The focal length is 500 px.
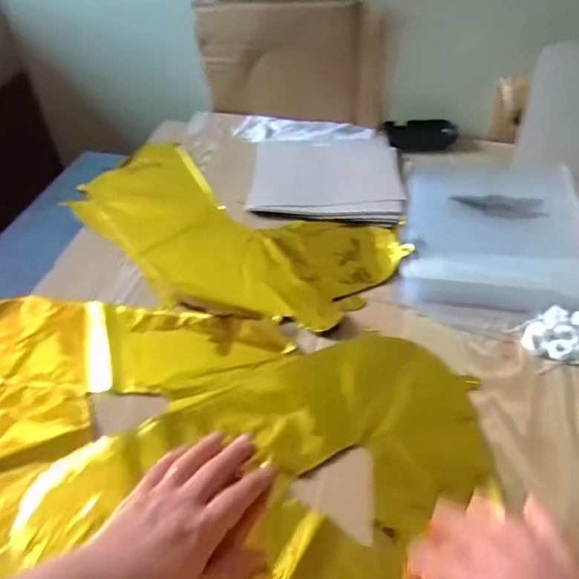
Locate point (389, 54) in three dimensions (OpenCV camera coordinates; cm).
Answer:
(15.1, -35.6, 76.5)

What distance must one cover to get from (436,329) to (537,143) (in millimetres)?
366

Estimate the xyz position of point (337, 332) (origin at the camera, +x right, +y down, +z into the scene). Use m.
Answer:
(0.048, 0.044, 0.508)

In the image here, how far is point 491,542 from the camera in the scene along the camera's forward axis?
313 mm

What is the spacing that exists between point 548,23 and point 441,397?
0.57 meters

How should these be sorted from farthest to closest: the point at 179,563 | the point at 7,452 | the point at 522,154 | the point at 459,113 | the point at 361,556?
the point at 459,113 > the point at 522,154 > the point at 7,452 > the point at 361,556 > the point at 179,563

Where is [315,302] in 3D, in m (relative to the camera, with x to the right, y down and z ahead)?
(0.028, 0.014, 0.540)

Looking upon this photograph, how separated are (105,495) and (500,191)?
0.58m

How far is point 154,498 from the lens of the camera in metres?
0.35

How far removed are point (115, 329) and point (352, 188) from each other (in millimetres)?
363

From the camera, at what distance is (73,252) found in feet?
1.94

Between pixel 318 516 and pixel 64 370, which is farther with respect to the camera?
pixel 64 370

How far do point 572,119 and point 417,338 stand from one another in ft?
1.36

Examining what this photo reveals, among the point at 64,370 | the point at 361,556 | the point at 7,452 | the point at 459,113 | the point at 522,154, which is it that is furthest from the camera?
the point at 459,113

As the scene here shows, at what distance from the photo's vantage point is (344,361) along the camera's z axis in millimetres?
482

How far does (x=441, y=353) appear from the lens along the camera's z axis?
1.607ft

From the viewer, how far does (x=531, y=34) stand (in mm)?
710

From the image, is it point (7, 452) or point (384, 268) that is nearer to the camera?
point (7, 452)

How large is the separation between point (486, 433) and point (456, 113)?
1.797 feet

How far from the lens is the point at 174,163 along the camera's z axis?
2.479 feet

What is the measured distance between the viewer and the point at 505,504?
1.244 ft

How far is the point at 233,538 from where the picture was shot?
1.153ft

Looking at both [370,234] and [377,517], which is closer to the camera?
[377,517]
